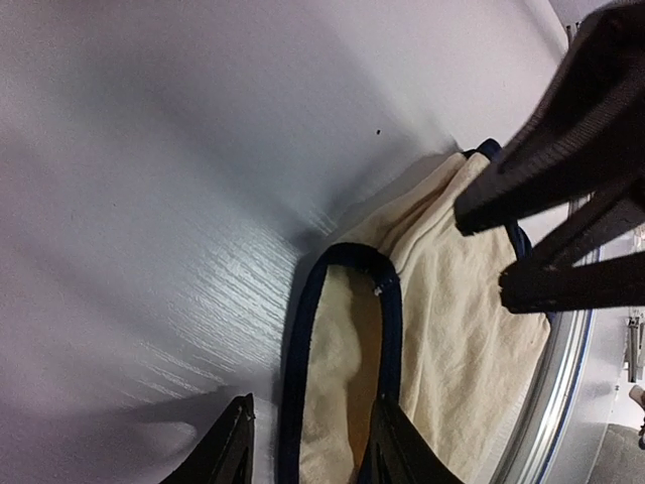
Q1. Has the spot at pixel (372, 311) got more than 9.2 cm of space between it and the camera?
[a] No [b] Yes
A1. [b]

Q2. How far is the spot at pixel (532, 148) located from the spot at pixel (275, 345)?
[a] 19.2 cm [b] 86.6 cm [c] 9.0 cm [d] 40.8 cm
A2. [c]

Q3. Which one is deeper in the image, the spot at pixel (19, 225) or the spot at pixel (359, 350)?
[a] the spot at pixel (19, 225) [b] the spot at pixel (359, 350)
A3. [b]

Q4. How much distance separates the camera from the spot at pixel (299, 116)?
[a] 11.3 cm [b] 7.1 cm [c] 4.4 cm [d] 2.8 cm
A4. [a]

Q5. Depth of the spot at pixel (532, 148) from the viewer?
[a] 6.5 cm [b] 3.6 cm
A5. [a]

